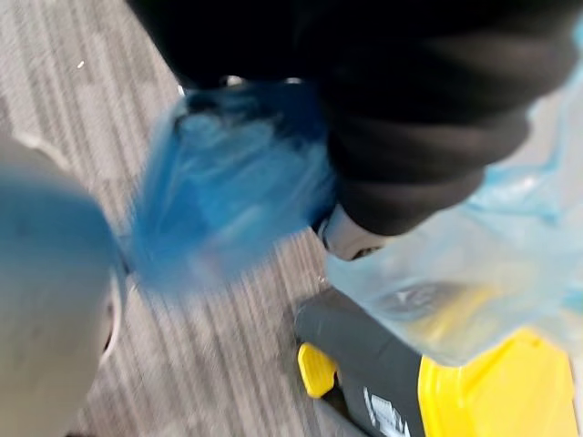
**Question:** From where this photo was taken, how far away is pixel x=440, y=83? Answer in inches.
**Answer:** approx. 1.8 inches

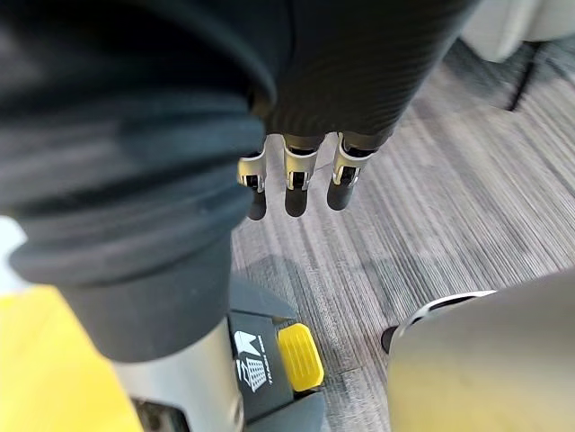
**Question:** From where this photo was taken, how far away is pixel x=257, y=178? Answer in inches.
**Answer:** approx. 5.7 inches

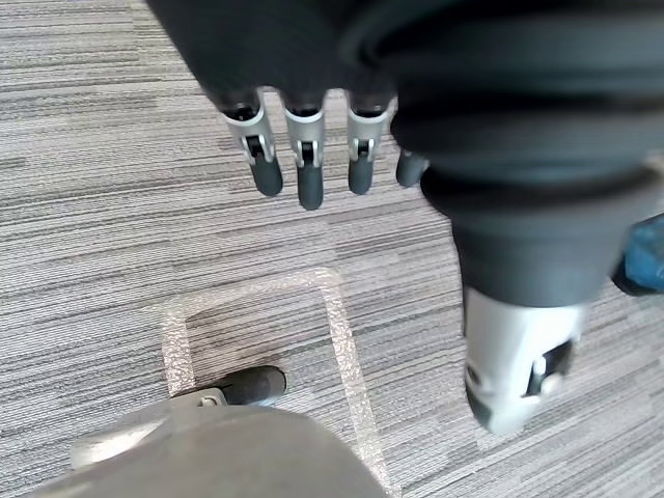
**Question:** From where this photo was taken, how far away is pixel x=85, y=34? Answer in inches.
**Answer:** approx. 22.2 inches

